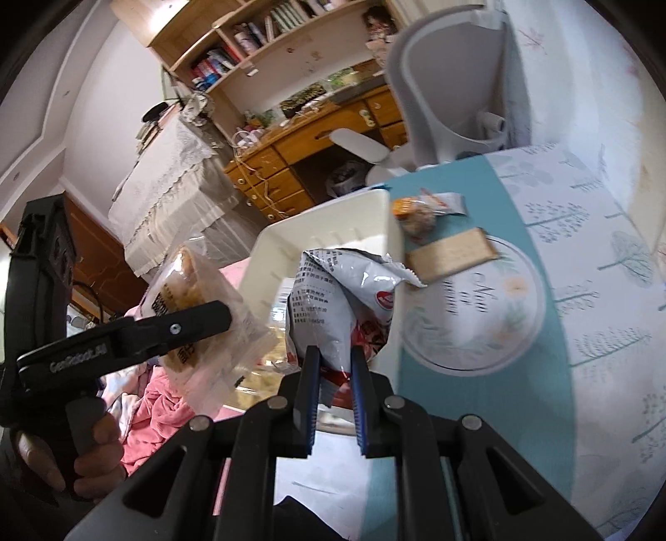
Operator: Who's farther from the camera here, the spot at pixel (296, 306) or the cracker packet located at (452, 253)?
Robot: The cracker packet located at (452, 253) is further away.
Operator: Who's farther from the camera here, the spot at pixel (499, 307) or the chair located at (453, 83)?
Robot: The chair located at (453, 83) is further away.
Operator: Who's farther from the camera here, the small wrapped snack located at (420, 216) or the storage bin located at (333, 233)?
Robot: The storage bin is further away.
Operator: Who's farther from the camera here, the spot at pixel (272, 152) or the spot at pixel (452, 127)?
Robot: The spot at pixel (272, 152) is further away.
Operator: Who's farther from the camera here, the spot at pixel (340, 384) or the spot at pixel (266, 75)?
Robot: The spot at pixel (266, 75) is further away.
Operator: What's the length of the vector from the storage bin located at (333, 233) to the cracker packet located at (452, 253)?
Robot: They're about 20.5 cm apart.
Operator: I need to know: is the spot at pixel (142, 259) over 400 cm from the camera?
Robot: no
